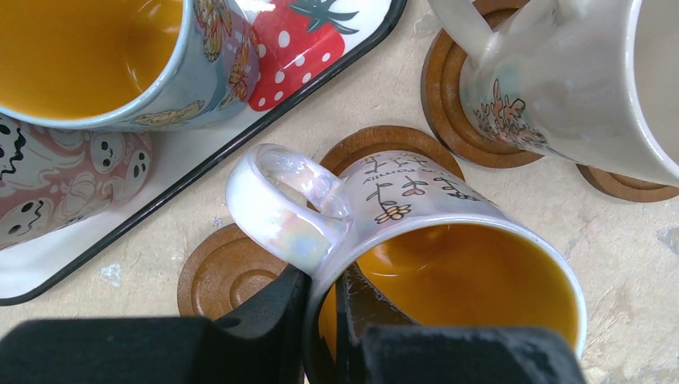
Please estimate how far the point at x=265, y=43 lies from the point at x=592, y=204.
Options: 161 mm | 255 mm | 102 mm
-> 255 mm
Estimate how far from the lens the point at x=265, y=43 is.
Options: 463 mm | 314 mm | 145 mm | 213 mm
-> 213 mm
Please report the distance between the lens and the point at x=287, y=236.
Options: 108 mm | 60 mm
-> 108 mm
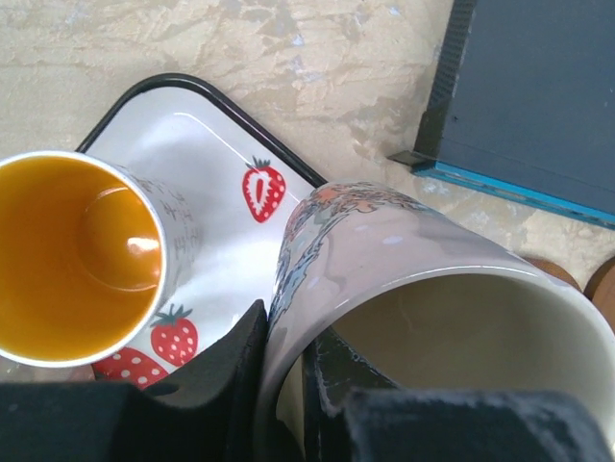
Please estimate how far the point at x=137, y=286 lies from the point at x=154, y=355.
Options: 100 mm | 52 mm | 27 mm
-> 52 mm
Estimate how far from the lens the point at x=478, y=210 is.
Options: 320 mm | 2065 mm | 1109 mm | 596 mm
-> 320 mm
Please report the distance between the lens and the point at x=61, y=145.
Options: 388 mm | 276 mm
-> 276 mm
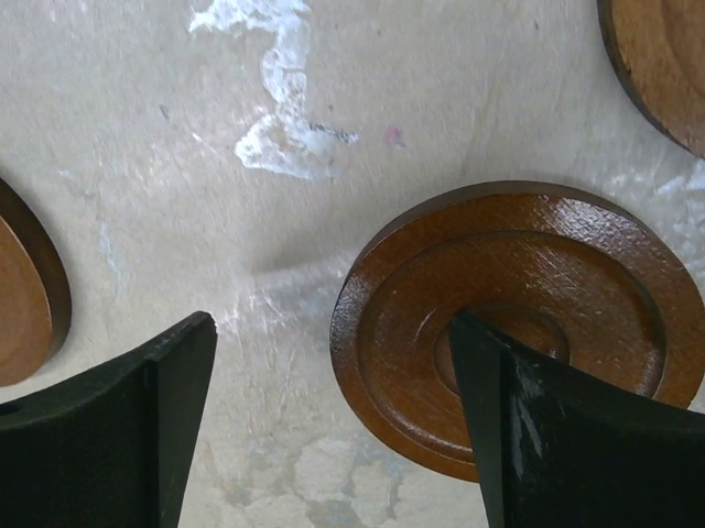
Please estimate how far the point at x=304, y=239 lies from the point at x=614, y=61.
Options: 95 mm | 68 mm
-> 95 mm
Estimate how far from the lens the point at x=96, y=342 is.
Options: 192 mm | 352 mm
-> 192 mm
Please report the distance between the lens and the point at x=611, y=477.
Options: 37 mm | 64 mm
-> 64 mm
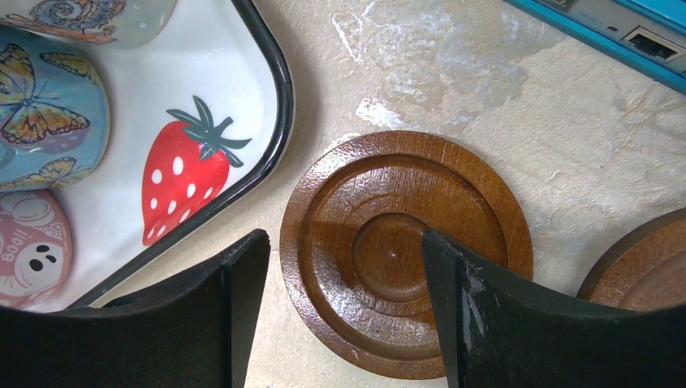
Please estimate how far the point at x=655, y=133 lies from the point at x=360, y=51.
Options: 26 mm | 56 mm | 119 mm
-> 119 mm
Estimate how far from the lens the point at x=655, y=133 is.
Options: 40 mm | 22 mm | 71 mm | 127 mm
-> 127 mm
Please report the distance between the lens and the point at x=637, y=305.
Options: 225 mm | 127 mm
-> 127 mm
